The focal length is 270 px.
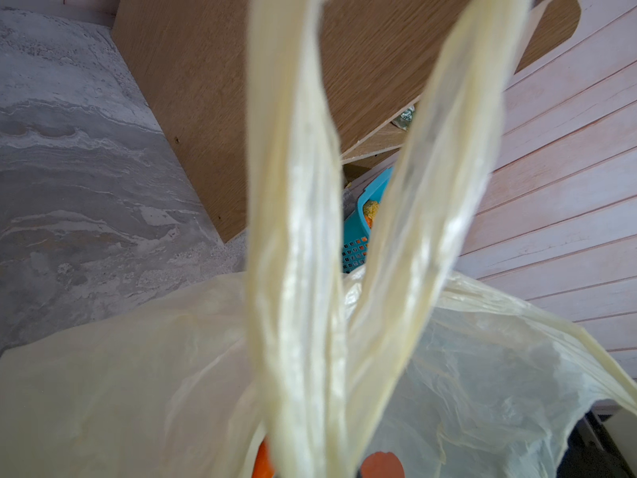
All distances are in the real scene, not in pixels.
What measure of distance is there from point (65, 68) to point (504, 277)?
79.5 centimetres

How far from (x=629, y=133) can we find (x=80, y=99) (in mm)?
772

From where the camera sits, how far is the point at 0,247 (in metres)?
0.194

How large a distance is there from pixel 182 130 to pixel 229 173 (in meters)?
0.079

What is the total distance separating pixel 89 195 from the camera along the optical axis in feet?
0.811

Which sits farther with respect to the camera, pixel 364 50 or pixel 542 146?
pixel 542 146

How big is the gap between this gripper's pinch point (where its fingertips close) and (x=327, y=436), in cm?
2.5

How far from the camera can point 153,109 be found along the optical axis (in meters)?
0.320

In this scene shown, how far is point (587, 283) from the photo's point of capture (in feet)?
1.774

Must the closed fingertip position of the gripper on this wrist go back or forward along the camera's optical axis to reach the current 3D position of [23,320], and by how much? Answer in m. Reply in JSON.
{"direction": "forward", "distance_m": 0.097}

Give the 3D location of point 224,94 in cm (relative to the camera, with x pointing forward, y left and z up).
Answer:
(25.9, 9.0, 12.8)

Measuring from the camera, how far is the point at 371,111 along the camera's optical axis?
19.5cm

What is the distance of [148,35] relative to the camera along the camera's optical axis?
0.286 metres

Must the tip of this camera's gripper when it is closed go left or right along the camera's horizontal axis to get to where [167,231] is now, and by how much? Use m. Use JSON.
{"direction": "left", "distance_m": 0.161}

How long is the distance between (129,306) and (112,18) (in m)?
0.340

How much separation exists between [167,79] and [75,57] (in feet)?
0.303

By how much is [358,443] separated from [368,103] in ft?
0.621

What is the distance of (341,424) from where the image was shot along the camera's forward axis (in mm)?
69

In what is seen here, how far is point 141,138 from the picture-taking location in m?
0.302

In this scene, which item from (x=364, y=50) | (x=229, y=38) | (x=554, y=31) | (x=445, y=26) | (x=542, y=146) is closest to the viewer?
(x=445, y=26)

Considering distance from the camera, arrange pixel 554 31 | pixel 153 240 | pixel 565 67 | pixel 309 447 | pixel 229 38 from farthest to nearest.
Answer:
pixel 565 67, pixel 554 31, pixel 153 240, pixel 229 38, pixel 309 447

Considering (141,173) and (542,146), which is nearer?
(141,173)

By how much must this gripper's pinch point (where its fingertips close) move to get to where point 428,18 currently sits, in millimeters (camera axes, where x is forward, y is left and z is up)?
(70, -67, 176)

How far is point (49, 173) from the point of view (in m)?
0.232

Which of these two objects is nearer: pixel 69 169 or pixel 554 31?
pixel 69 169

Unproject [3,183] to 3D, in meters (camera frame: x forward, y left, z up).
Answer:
(0.208, 0.246, 0.041)

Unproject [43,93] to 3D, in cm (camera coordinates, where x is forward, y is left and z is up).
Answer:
(25.0, 25.5, 12.6)
